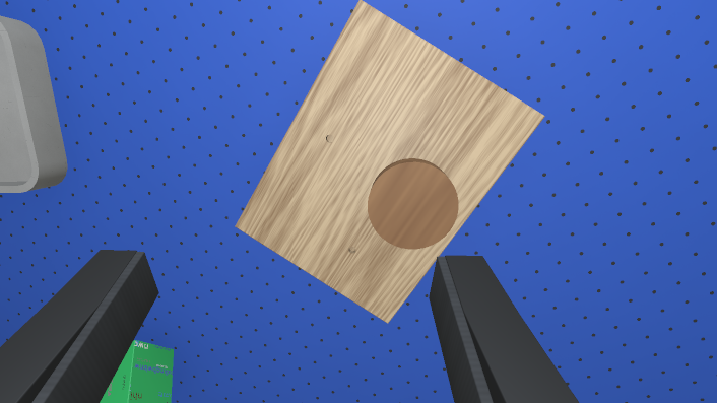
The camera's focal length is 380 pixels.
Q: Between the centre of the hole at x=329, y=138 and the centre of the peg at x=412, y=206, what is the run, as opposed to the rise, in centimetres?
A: Roughly 5.5 cm
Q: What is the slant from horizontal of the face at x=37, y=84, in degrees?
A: Roughly 90°
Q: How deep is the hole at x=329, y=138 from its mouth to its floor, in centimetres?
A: Roughly 0.3 cm
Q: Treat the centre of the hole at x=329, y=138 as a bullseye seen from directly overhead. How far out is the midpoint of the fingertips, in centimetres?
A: Roughly 2.8 cm
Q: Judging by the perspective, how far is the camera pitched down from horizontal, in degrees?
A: Roughly 76°
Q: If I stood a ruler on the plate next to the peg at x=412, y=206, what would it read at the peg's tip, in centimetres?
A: Roughly 1.6 cm
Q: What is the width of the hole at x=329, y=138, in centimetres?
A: Roughly 0.4 cm
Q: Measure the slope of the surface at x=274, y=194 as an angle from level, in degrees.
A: Roughly 0°
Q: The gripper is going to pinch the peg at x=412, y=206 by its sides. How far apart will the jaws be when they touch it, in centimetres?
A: Roughly 4.5 cm
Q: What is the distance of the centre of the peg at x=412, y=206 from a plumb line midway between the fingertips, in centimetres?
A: Roughly 3.4 cm
